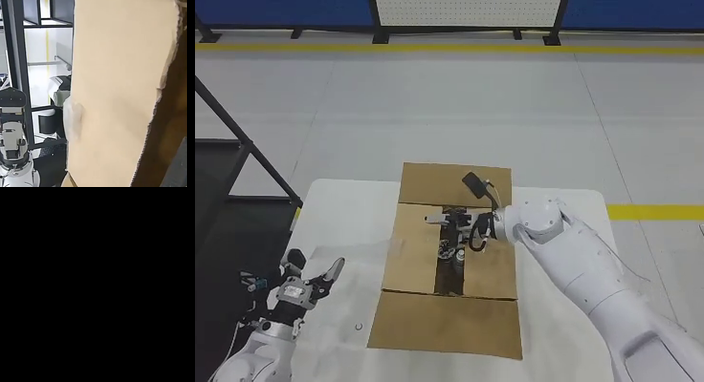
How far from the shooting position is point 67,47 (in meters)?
2.108

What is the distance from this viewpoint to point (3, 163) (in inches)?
15.97

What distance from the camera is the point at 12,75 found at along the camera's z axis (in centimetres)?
94.6

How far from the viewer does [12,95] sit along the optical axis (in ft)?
1.300

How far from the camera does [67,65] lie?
203.5 cm
